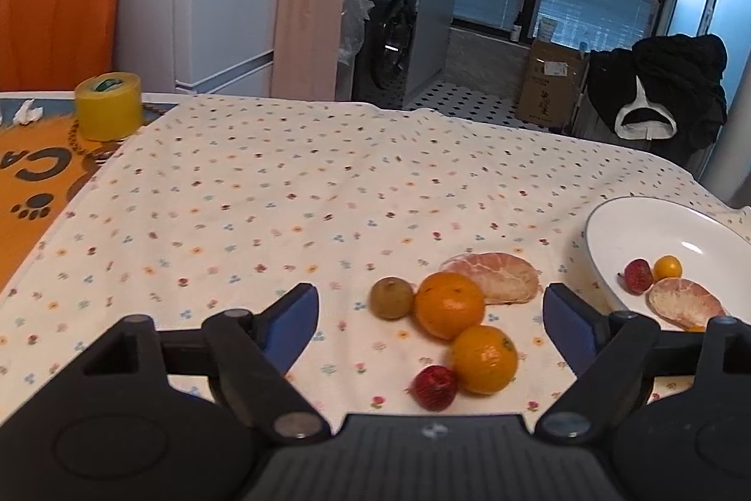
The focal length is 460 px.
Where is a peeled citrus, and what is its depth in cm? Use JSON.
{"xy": [493, 276], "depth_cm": 30.9}
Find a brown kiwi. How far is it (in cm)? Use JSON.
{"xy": [393, 298], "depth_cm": 27.0}
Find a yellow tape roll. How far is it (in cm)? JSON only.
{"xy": [109, 107], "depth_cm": 37.6}
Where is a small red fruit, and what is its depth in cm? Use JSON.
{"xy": [435, 387], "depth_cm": 22.2}
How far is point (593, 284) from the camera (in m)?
0.343
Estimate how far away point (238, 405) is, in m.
0.067
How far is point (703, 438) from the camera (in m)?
0.050
